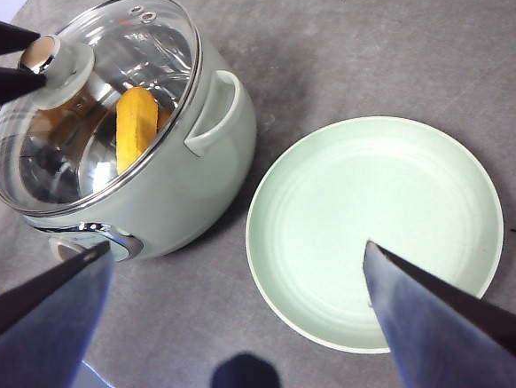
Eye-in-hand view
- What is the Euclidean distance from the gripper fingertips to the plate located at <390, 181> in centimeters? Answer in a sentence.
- The gap is 25.8 centimetres.
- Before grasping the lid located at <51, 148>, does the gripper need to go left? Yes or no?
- Yes.
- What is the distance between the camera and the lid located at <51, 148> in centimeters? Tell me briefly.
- Looks like 44.8 centimetres.
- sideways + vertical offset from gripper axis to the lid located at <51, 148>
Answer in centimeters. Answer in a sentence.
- You'd move 20.8 centimetres left and 6.4 centimetres down.
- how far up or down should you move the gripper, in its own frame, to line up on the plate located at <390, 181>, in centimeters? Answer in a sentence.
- Move the gripper 6.2 centimetres down.
